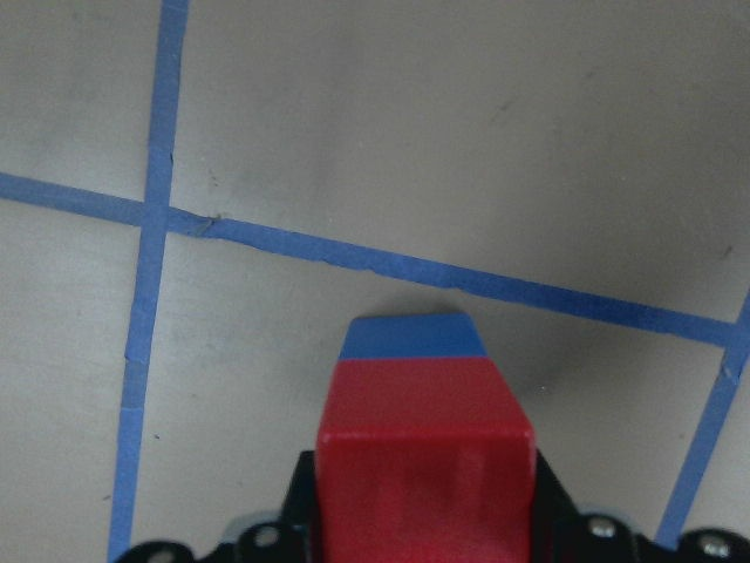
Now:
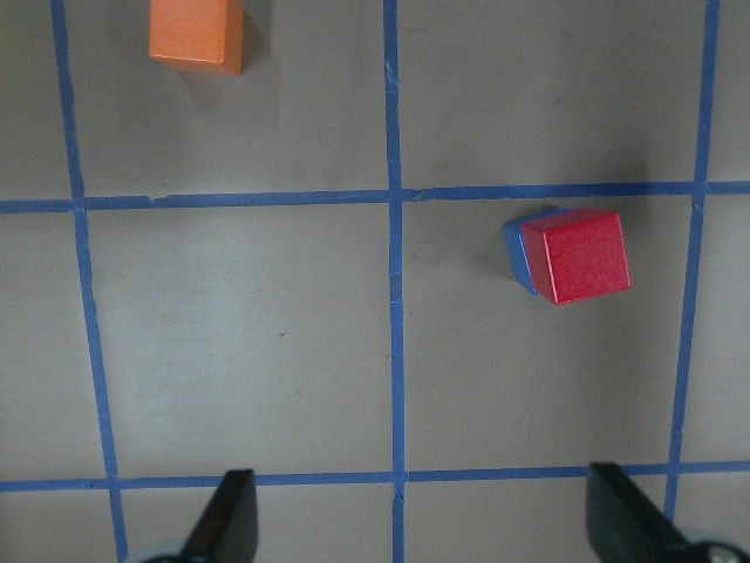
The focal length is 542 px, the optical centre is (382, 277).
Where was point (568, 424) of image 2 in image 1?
out of view
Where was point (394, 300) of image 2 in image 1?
[129, 406]
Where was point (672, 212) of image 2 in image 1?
[680, 371]
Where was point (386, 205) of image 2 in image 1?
[135, 231]
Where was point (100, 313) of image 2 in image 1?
out of view
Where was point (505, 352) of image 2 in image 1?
hidden
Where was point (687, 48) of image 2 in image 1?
out of view
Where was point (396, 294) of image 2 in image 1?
[135, 397]
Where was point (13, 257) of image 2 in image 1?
out of view
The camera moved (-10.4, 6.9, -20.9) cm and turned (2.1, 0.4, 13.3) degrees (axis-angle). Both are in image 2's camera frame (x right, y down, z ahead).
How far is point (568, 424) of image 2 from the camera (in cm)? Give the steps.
Match in image 1: out of view, so can't triangulate
Depth by eye ≈ 46.2 cm
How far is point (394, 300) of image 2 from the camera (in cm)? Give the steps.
Match in image 1: (129, 406)
Lens distortion: small
Without the rotation = (129, 406) rotated by (-2.1, -0.4, -13.3) degrees = (161, 484)
Disparity in x = 161 - 394 = -233 px
Pixels from centre = 161 - 382 = -221 px
Depth = (focal length * move right - pixels from centre * move ahead) / disparity = (542 * (-10.4) - (-221) * (-20.9)) / (-233) = (-5636.8 - 4618.9) / (-233) = -10255.7 / (-233) = 44.0 cm
